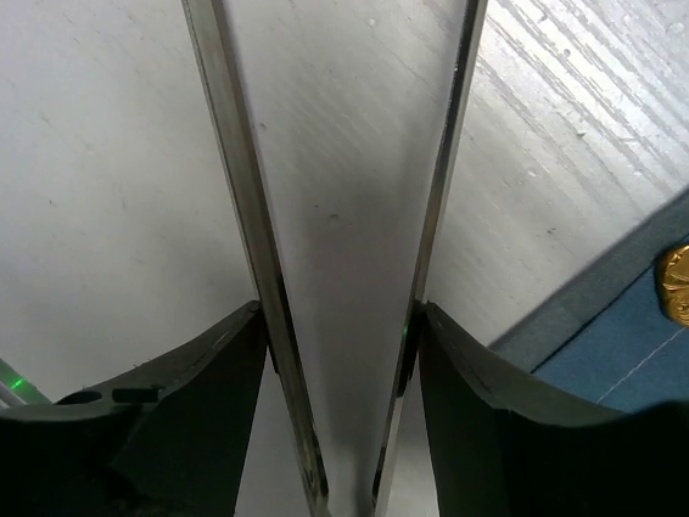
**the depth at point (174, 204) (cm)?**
15.1 centimeters.

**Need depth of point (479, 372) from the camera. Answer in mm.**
89 millimeters.

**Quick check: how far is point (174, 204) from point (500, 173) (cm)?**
9.9 centimeters.

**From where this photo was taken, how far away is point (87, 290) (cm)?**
16.6 centimeters.

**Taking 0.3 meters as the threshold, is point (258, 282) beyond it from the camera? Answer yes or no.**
No.

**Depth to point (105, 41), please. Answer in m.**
0.140 meters.

